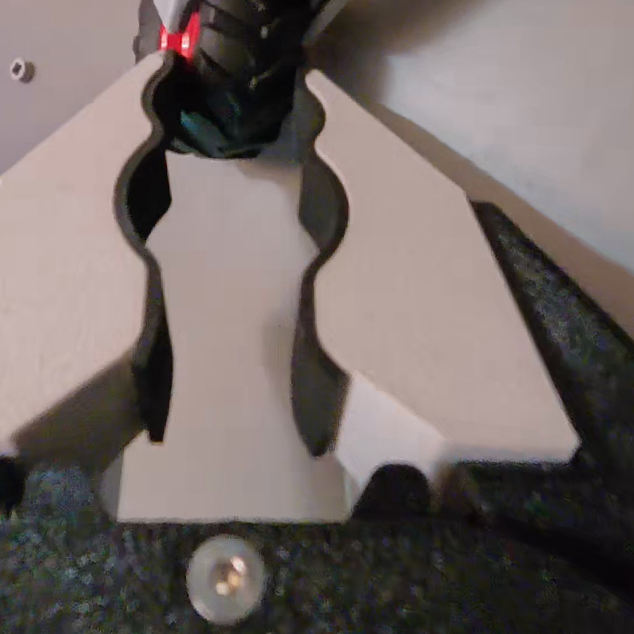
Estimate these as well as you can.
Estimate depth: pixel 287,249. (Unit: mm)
roughly 166 mm
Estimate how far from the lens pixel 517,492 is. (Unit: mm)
roughly 70 mm
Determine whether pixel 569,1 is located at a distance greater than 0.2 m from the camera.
no
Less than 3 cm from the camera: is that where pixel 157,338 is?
no
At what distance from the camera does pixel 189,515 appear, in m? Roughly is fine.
roughly 0.18 m
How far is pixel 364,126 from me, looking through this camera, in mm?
roughly 108 mm
